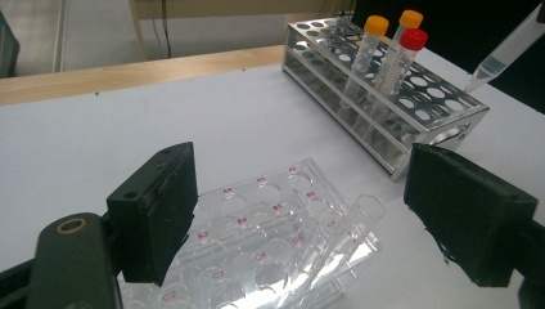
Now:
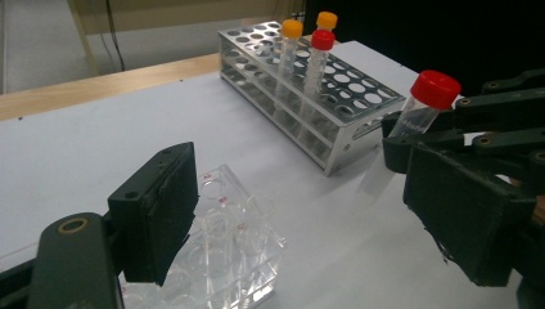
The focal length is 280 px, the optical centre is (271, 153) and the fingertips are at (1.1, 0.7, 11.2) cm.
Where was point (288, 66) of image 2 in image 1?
[363, 64]
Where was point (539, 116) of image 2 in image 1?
out of view
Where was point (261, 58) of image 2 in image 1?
[333, 54]
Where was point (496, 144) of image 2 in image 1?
out of view
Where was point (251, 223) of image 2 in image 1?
[342, 221]
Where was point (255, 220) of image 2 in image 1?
[347, 219]
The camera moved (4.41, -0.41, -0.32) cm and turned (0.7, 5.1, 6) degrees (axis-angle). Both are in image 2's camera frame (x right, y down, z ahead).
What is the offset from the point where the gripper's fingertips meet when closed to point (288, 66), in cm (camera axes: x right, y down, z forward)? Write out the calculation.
Match in image 1: (363, 64)
Lens distortion: small
Without the rotation = (363, 64) rotated by (-0.7, -5.1, -6) degrees = (327, 62)
Disparity in x = 327 - 288 = 39 px
Pixels from centre = 327 - 271 = 56 px
Depth = (focal length × move right - pixels from centre × move ahead) / disparity = (280 × 4.41 - 56 × (-0.32)) / 39 = (1234.8 - (-17.92)) / 39 = 1252.72 / 39 = 32.1 cm
Right of the camera = (x - centre x) × depth / focal length = (288 - 271) × 32.1 / 280 = 1.9 cm
Down from the camera = (y - centre y) × depth / focal length = (66 - 153) × 32.1 / 280 = -10.0 cm
Offset = (right, down, depth) - fingertips = (1.9, -10.0, 32.1) - (1.1, 0.7, 11.2) = (0.8, -10.7, 20.9) cm
Would closing now pinch that exact spot? no
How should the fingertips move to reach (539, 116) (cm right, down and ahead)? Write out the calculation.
Match in image 1: out of view, so can't triangulate
Estimated depth ≈ 14.7 cm
Right of the camera = (x - centre x) × depth / focal length = (539 - 271) × 14.7 / 280 = 14.1 cm
Down from the camera = (y - centre y) × depth / focal length = (116 - 153) × 14.7 / 280 = -1.9 cm
Offset = (right, down, depth) - fingertips = (14.1, -1.9, 14.7) - (1.1, 0.7, 11.2) = (13.0, -2.6, 3.5) cm
Would closing now pinch that exact spot? no
